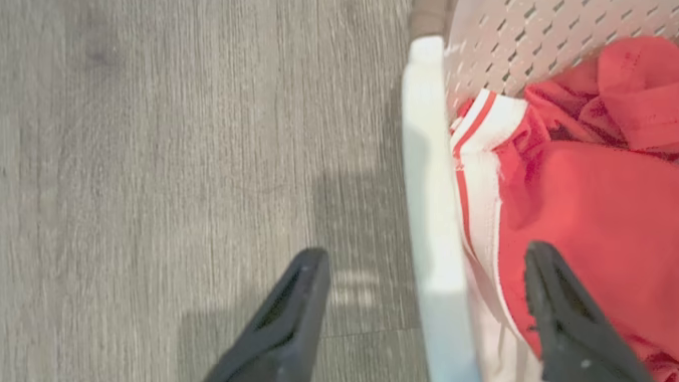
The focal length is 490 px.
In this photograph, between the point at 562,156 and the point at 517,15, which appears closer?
the point at 517,15

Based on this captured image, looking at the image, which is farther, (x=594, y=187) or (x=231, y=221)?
(x=231, y=221)

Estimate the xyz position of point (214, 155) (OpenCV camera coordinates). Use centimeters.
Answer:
(-6.6, -1.9, 28.6)

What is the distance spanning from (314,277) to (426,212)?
0.093 ft

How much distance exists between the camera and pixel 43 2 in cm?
31.3

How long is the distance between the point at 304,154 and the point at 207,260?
75 millimetres

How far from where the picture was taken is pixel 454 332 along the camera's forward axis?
97 mm

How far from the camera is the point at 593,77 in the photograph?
0.702ft

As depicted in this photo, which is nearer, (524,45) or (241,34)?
(524,45)

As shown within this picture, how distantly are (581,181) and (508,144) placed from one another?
0.122 ft

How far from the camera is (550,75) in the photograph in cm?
22.2

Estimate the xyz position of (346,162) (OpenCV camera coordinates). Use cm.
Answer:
(0.4, -1.6, 27.8)

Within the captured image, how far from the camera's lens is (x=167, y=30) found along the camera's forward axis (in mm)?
302

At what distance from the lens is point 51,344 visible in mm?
278

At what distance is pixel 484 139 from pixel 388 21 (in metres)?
0.111

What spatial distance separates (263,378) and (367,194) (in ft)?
0.663

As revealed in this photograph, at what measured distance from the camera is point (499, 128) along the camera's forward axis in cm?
22.1

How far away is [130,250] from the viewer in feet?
0.923

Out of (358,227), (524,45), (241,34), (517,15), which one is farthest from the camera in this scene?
(241,34)

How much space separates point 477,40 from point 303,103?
0.437 ft

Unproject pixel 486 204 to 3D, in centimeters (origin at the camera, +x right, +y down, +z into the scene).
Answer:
(6.2, 0.6, 20.2)

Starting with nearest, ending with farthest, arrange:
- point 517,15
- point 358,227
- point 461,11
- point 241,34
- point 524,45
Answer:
point 461,11, point 517,15, point 524,45, point 358,227, point 241,34

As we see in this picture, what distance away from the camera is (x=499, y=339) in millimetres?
205
